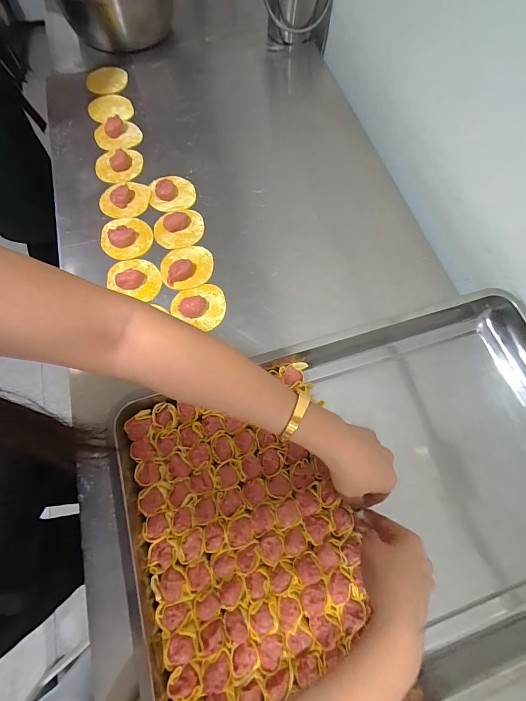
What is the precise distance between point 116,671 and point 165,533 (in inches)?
5.50

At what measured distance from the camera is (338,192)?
24.14 inches

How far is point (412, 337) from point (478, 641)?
1.170ft

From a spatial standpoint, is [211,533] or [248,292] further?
[248,292]

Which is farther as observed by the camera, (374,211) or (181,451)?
(374,211)

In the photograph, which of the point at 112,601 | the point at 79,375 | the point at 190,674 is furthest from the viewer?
the point at 79,375

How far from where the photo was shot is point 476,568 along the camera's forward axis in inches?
17.00

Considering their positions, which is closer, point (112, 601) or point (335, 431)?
point (335, 431)

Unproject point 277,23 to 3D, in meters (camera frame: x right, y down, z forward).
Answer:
(0.033, -0.765, 0.749)

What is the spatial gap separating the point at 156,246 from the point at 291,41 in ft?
1.959

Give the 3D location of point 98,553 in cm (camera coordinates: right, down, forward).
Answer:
(-19.4, 23.6, 42.6)

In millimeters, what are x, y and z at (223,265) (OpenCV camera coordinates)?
(-65, -143, 557)

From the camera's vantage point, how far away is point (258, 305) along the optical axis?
53.0cm

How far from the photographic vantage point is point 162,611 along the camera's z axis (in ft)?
1.255

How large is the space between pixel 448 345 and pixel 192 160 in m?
0.572

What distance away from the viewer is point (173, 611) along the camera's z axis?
1.248 ft

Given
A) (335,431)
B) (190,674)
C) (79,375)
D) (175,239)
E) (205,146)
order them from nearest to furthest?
(335,431) < (190,674) < (79,375) < (175,239) < (205,146)

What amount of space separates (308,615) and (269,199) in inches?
23.84

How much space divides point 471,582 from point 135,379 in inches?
17.97

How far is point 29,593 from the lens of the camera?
0.365 metres

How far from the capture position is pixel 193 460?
425mm

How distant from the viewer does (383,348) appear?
511 millimetres

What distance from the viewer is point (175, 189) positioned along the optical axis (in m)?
0.612
